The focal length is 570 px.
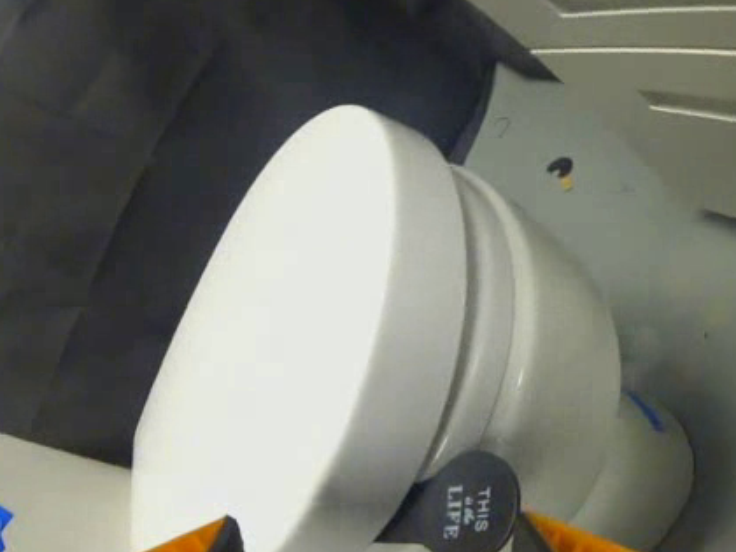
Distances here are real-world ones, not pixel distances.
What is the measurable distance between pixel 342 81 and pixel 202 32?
10.51 inches

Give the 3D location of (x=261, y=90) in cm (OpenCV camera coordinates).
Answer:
(-18.2, -36.4, 92.4)

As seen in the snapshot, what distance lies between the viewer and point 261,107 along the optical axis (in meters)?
0.93

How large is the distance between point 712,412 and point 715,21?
396mm

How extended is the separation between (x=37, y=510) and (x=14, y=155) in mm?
727

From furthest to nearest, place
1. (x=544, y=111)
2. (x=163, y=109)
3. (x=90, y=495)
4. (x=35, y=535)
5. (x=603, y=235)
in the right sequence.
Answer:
(x=163, y=109)
(x=544, y=111)
(x=603, y=235)
(x=90, y=495)
(x=35, y=535)

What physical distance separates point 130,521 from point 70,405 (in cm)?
64.5

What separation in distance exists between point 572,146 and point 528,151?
0.275ft

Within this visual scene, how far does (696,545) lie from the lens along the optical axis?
1.297 ft

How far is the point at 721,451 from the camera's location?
42.2 cm

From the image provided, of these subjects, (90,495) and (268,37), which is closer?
(90,495)

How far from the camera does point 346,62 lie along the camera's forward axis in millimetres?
954

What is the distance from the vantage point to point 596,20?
0.29 metres

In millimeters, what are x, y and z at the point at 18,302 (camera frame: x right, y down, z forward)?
(-619, 50, 883)

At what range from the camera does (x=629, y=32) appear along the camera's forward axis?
28.0 cm

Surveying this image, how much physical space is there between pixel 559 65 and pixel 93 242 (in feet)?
2.65

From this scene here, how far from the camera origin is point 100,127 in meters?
0.86

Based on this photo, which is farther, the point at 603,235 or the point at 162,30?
the point at 162,30

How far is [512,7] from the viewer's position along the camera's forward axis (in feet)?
1.10

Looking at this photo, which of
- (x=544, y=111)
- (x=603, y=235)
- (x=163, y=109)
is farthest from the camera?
(x=163, y=109)

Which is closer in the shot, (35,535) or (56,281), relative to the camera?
(35,535)

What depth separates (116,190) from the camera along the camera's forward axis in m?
0.89

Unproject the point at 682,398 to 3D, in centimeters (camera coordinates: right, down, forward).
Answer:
(29.8, 13.2, 47.6)
